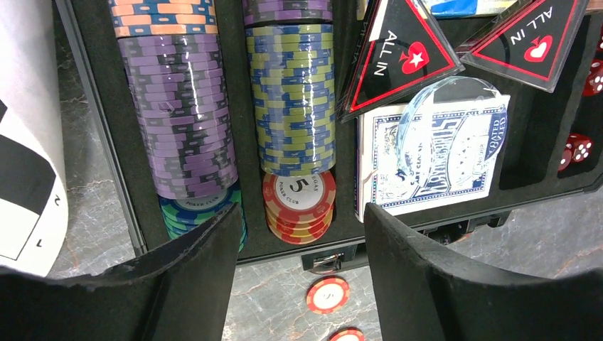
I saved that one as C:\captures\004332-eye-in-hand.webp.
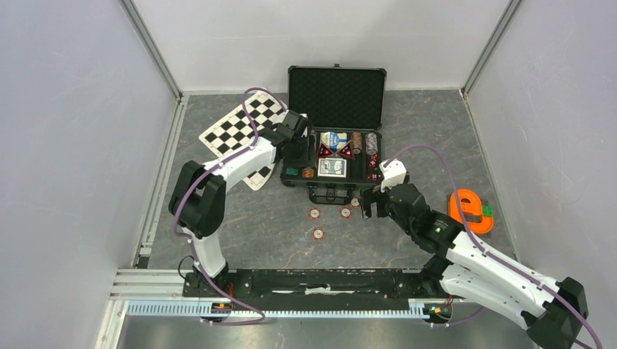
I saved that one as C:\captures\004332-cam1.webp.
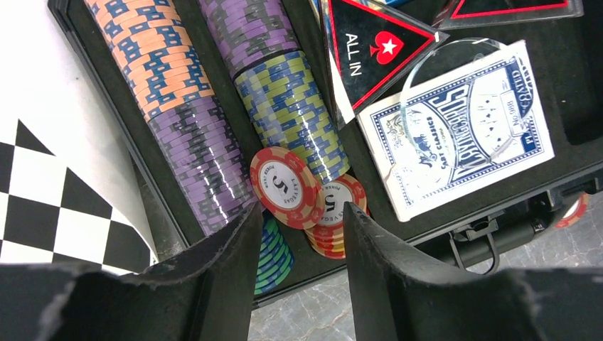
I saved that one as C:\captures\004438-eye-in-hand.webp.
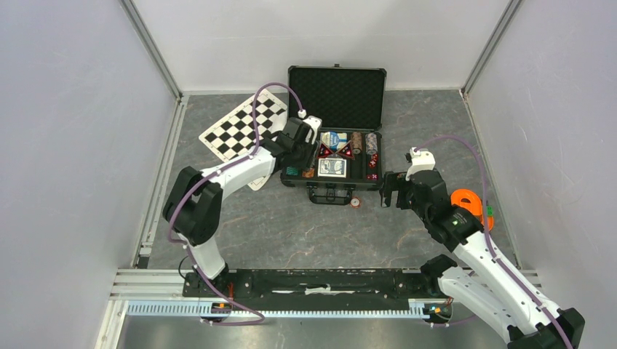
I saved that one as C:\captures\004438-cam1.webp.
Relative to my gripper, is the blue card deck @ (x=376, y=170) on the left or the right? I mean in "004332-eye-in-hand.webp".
right
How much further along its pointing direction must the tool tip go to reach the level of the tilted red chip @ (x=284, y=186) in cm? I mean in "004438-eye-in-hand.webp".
1.1
